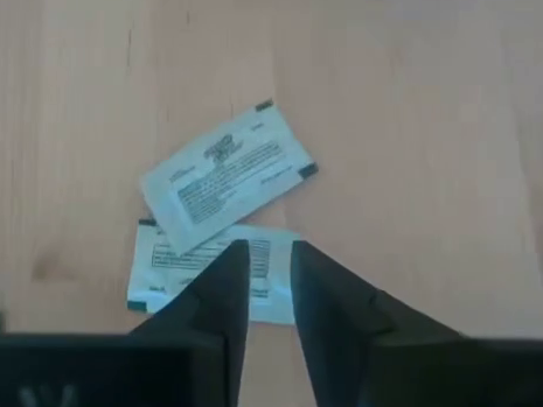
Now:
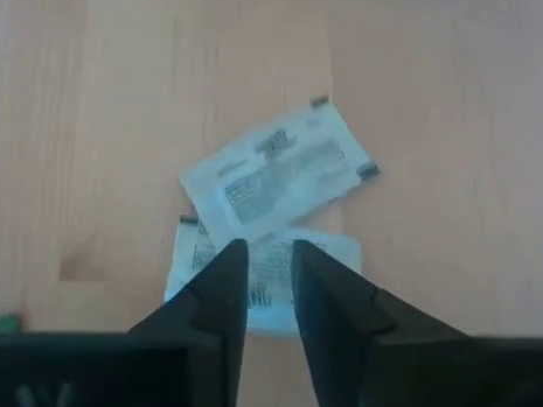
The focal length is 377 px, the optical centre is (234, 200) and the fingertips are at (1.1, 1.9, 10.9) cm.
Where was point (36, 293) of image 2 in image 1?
[12, 293]
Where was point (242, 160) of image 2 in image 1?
[192, 165]
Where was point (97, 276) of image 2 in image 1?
[67, 277]
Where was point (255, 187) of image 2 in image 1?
[205, 189]
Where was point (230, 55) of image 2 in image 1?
[179, 63]
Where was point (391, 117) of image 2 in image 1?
[330, 118]
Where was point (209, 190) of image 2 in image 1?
[164, 194]
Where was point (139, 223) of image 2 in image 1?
[102, 227]
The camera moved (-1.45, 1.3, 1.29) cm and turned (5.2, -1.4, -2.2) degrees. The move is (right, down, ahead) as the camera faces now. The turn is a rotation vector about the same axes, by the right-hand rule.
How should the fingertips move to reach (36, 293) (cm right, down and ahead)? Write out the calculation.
Same point in image 1: (12, 293)
Lens distortion: small
Without the rotation = (12, 293) rotated by (-5.2, 1.4, 2.2) degrees = (15, 320)
Parallax in y = 320 - 293 = 27 px
Pixels from centre = 320 - 200 = 120 px
Depth = (focal length * move down - pixels from centre * move ahead) / parallax = (377 * 1.3 - 120 * 1.29) / 27 = (490.1 - 154.8) / 27 = 335.3 / 27 = 12.4 cm
Right of the camera = (x - centre x) * depth / focal length = (36 - 234) * 12.4 / 377 = -6.5 cm
Down from the camera = (y - centre y) * depth / focal length = (293 - 200) * 12.4 / 377 = 3.1 cm
From the fingertips = (right, down, depth) - fingertips = (-6.5, 3.1, 12.4) - (1.1, 1.9, 10.9) = (-7.6, 1.2, 1.5) cm
Between the fingers? no
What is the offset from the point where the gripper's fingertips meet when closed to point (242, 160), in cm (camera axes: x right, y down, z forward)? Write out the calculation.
Same point in image 1: (192, 165)
Lens distortion: small
Without the rotation = (192, 165) rotated by (-5.2, 1.4, 2.2) degrees = (202, 198)
Parallax in x = 202 - 242 = -40 px
Pixels from centre = 202 - 234 = -32 px
Depth = (focal length * move right - pixels from centre * move ahead) / parallax = (377 * (-1.45) - (-32) * 1.29) / (-40) = (-546.65 - (-41.28)) / (-40) = -505.37 / (-40) = 12.6 cm
Right of the camera = (x - centre x) * depth / focal length = (242 - 234) * 12.6 / 377 = 0.3 cm
Down from the camera = (y - centre y) * depth / focal length = (160 - 200) * 12.6 / 377 = -1.3 cm
From the fingertips = (right, down, depth) - fingertips = (0.3, -1.3, 12.6) - (1.1, 1.9, 10.9) = (-0.8, -3.2, 1.7) cm
Between the fingers? no
